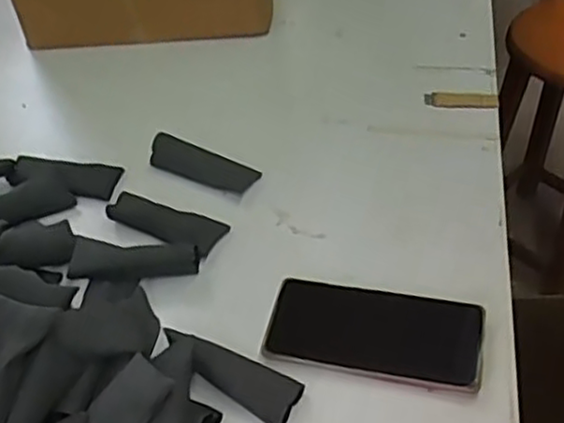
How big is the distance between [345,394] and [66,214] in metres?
0.31

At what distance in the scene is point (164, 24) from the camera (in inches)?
33.04

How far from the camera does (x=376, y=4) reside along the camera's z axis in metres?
0.91

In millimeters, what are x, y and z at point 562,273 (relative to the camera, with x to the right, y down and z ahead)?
(612, 136, 1488)

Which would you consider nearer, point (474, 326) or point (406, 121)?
point (474, 326)

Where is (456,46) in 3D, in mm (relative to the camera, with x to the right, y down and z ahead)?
(215, -203, 843)

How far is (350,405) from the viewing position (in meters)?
0.50

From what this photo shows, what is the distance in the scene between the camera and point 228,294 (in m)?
0.58

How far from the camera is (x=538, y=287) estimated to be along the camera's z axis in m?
1.44

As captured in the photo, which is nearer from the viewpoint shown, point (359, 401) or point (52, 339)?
point (52, 339)

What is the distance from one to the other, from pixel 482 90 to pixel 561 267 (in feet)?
2.81

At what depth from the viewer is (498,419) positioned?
48.0 centimetres

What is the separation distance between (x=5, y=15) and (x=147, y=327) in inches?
23.26

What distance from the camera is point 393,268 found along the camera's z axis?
57.8 cm

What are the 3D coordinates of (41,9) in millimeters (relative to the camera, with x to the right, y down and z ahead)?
(-285, -239, 838)

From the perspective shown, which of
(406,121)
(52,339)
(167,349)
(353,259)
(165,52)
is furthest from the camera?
(165,52)

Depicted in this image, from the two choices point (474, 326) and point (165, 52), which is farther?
point (165, 52)

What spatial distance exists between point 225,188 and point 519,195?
1.15 meters

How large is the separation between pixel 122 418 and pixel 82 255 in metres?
0.17

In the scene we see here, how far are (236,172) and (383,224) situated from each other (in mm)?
153

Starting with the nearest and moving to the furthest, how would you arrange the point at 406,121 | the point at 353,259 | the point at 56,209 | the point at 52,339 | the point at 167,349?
the point at 52,339 < the point at 167,349 < the point at 353,259 < the point at 56,209 < the point at 406,121

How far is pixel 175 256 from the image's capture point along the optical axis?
1.889 ft

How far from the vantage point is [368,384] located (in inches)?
20.01
